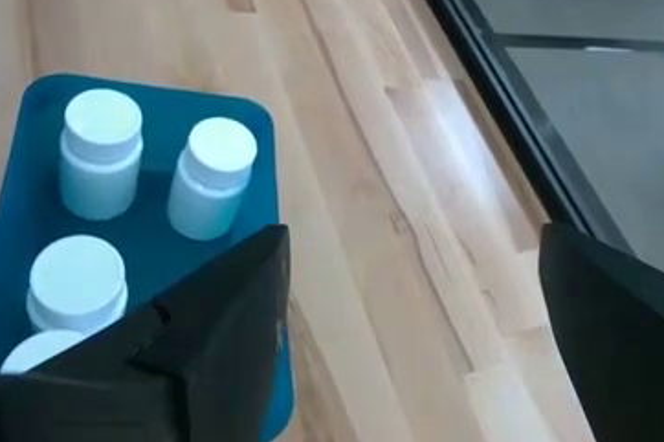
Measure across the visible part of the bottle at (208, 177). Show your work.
Actual span ≈ 3.7 cm
Opposite edges: (176, 167), (244, 190)
Apparent span = √((244 - 176)² + (190 - 167)²) = 72 px
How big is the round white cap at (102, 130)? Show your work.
Actual span ≈ 3.7 cm
Opposite edges: (100, 162), (105, 89)
Apparent span = √((105 - 100)² + (162 - 89)²) = 73 px
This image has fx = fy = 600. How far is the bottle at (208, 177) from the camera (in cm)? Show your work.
Distance from the camera = focal length · actual span / apparent span = 600 · 3.7 / 72 = 30.8 cm
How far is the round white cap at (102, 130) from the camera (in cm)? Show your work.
Distance from the camera = focal length · actual span / apparent span = 600 · 3.7 / 73 = 30.4 cm
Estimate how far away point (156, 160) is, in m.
0.348
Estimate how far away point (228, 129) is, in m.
0.314
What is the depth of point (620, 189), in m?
1.945
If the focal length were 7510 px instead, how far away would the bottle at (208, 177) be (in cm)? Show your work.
Distance from the camera = focal length · actual span / apparent span = 7510 · 3.7 / 72 = 385.9 cm
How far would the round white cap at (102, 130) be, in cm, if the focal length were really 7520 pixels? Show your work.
Distance from the camera = focal length · actual span / apparent span = 7520 · 3.7 / 73 = 381.2 cm
